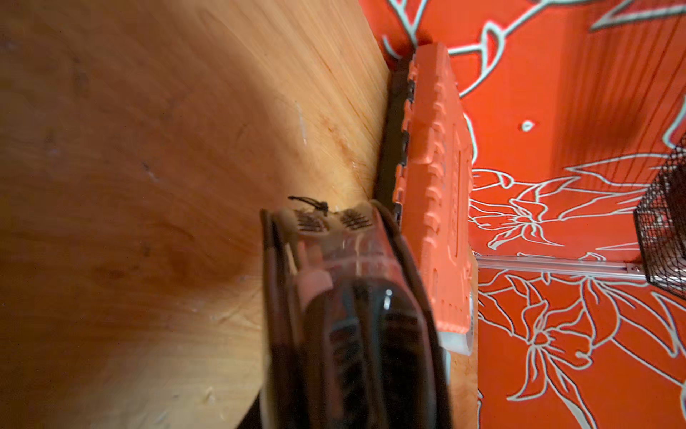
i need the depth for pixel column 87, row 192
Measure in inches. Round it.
Depth: 3 inches.
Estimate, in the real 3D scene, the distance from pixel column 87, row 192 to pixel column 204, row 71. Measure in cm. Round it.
It comes to 6 centimeters.
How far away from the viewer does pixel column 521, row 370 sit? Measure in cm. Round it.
About 68 centimeters from the camera.
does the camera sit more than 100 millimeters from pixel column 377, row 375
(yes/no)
no
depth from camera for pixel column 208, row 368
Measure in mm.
Somewhere near 100 millimeters.
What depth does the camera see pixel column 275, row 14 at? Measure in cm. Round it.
14 centimeters from the camera.
